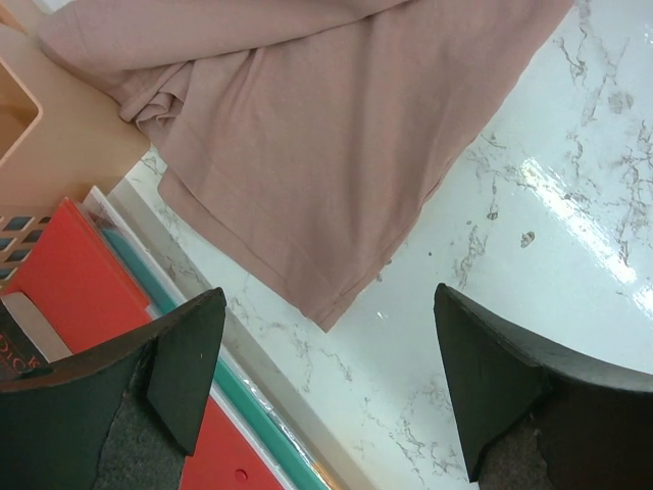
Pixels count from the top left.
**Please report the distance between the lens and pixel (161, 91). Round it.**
26 cm.

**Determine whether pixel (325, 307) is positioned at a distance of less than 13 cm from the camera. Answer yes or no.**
No.

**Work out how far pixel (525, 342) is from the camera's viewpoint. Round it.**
9 cm.

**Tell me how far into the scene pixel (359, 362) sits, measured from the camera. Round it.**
27 cm.

